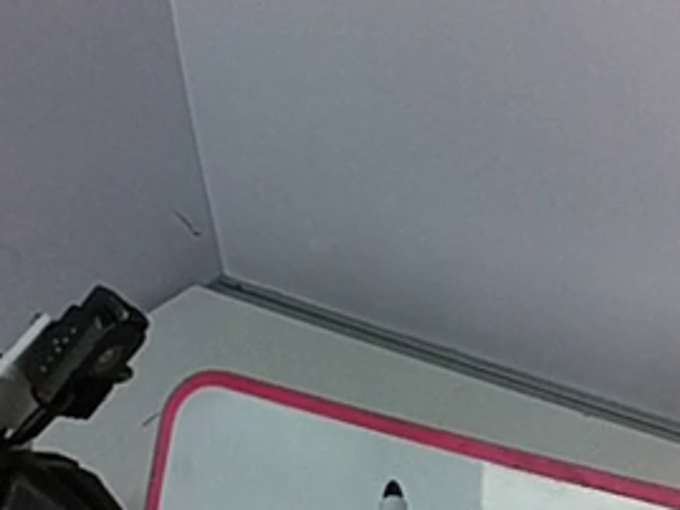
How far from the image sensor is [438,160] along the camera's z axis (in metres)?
0.731

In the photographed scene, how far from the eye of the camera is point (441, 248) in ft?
2.523

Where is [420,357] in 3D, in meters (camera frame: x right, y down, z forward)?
(0.075, 0.095, 0.801)

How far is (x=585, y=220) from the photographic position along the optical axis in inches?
25.69

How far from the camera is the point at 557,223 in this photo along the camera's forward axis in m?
0.672

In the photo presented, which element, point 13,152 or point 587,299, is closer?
point 587,299

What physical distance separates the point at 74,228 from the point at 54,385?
1.806 feet

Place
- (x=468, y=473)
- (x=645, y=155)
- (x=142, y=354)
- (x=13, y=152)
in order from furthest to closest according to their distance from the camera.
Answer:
1. (x=142, y=354)
2. (x=13, y=152)
3. (x=645, y=155)
4. (x=468, y=473)

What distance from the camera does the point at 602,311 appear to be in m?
0.675

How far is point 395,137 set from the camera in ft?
2.461

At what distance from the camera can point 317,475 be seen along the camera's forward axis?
300 millimetres

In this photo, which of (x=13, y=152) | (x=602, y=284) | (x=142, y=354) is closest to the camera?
(x=602, y=284)

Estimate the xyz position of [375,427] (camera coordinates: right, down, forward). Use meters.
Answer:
(0.012, 0.059, 0.294)

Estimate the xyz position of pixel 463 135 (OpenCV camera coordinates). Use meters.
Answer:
(0.100, -0.098, 0.702)

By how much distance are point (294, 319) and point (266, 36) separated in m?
0.280

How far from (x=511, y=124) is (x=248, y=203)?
0.355 meters

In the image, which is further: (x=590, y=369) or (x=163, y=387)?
(x=163, y=387)

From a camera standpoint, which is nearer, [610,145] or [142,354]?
[610,145]

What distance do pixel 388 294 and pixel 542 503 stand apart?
1.910 feet

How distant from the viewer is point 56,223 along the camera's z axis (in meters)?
0.845

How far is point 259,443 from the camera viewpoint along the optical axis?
12.41 inches

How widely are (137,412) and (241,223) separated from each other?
273 mm

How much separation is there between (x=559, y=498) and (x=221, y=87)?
2.304ft
